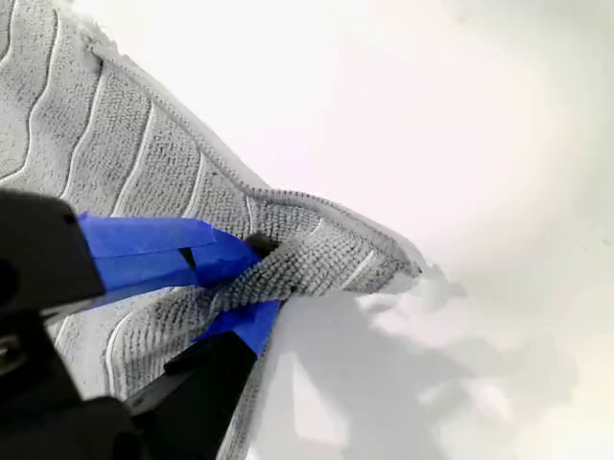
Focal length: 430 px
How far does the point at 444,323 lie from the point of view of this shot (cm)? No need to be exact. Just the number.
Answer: 13
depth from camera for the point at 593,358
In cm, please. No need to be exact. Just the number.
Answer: 11
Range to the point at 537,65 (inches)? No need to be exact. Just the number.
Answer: 5
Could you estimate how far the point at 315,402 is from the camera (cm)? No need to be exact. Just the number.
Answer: 14
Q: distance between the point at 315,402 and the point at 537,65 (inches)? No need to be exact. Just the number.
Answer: 5
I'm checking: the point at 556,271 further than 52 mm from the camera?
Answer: Yep
